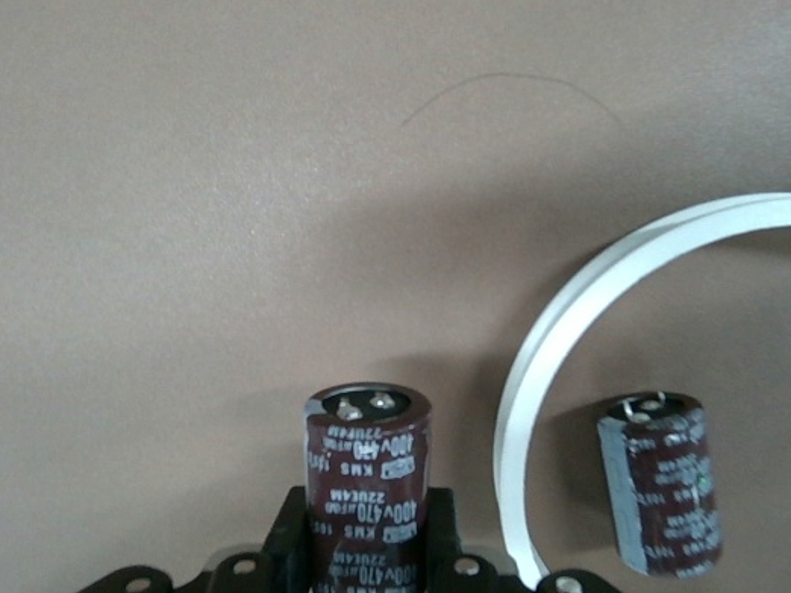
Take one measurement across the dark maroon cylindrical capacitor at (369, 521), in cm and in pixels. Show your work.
True size ~ 2.7 cm
Endpoints: (309, 521), (425, 521)
Size in the image = 425 - 309 = 116 px
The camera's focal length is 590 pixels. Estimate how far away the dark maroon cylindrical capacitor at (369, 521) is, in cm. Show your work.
Depth = focal length * true size / size in the image = 590 * 2.7 / 116 = 13.7 cm
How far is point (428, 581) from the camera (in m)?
0.14
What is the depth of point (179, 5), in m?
0.17
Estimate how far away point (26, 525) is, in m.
0.20
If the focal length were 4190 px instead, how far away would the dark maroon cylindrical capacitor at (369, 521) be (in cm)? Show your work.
Depth = focal length * true size / size in the image = 4190 * 2.7 / 116 = 97.5 cm
